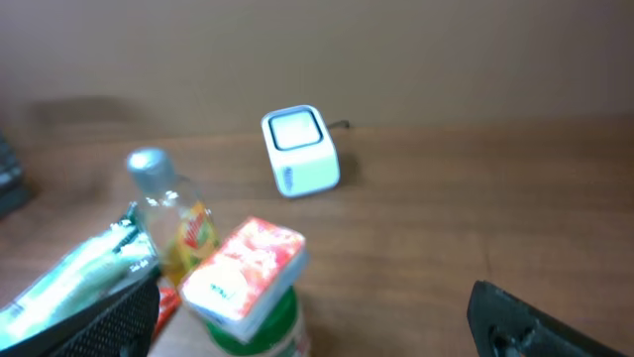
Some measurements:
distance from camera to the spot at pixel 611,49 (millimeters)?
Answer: 466 millimeters
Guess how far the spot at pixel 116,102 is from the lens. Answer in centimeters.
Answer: 71.7 centimeters
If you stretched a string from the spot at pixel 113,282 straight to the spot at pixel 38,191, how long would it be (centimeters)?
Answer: 43.1 centimeters
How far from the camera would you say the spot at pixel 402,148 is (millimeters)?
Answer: 527 millimeters
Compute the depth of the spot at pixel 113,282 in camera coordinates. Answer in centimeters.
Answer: 33.4 centimeters
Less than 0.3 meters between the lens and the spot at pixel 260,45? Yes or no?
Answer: No
